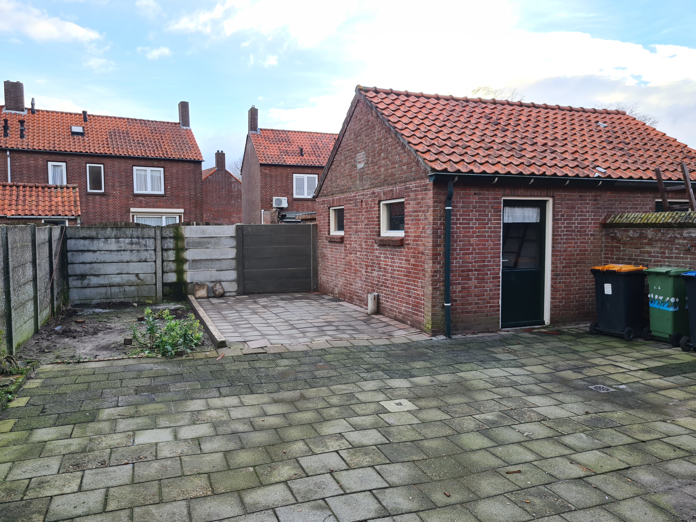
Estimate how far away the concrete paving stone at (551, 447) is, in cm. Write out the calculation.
Endpoints: (522, 443), (574, 451)
Physical size ≈ 39.8 cm
Apparent size = √((574 - 522)² + (451 - 443)²) = 53 px
Focal length ≈ 520 px
Distance = focal length · physical size / apparent size = 520 · 39.8 / 53 = 390.5 cm
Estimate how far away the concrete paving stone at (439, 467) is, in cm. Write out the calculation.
Endpoints: (415, 463), (469, 472)
Physical size ≈ 38.9 cm
Apparent size = √((469 - 415)² + (472 - 463)²) = 55 px
Distance = focal length · physical size / apparent size = 520 · 38.9 / 55 = 367.8 cm
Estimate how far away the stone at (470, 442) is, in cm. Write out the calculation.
Endpoints: (450, 439), (496, 443)
Physical size ≈ 36.7 cm
Apparent size = √((496 - 450)² + (443 - 439)²) = 46 px
Distance = focal length · physical size / apparent size = 520 · 36.7 / 46 = 414.9 cm
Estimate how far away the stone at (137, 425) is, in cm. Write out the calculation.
Endpoints: (115, 427), (154, 422)
Physical size ≈ 32.8 cm
Apparent size = √((154 - 115)² + (427 - 422)²) = 39 px
Distance = focal length · physical size / apparent size = 520 · 32.8 / 39 = 437.3 cm
